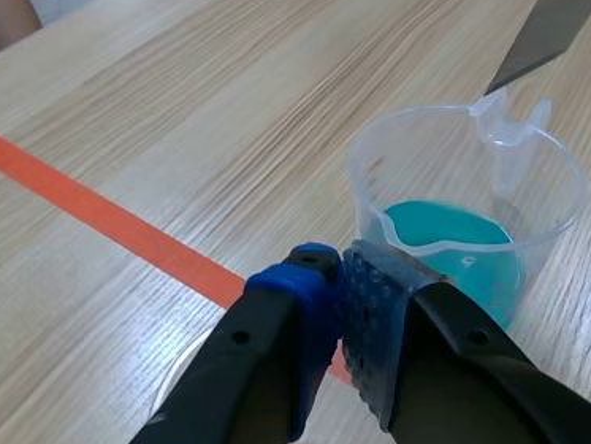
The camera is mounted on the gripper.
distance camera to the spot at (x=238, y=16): 19.6 in
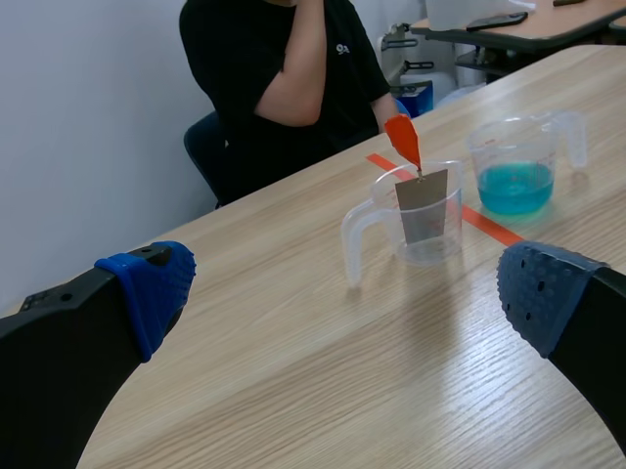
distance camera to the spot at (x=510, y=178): 16.1 in
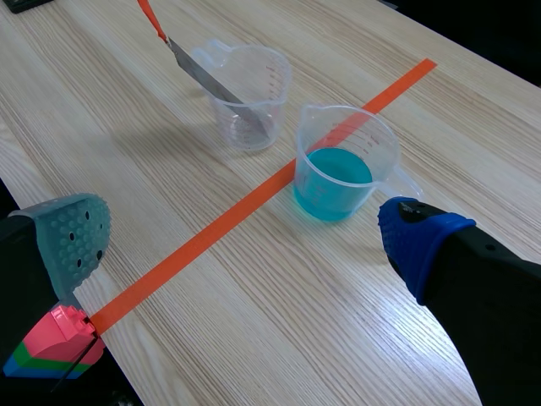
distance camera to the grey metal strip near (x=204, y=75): 13.3 in
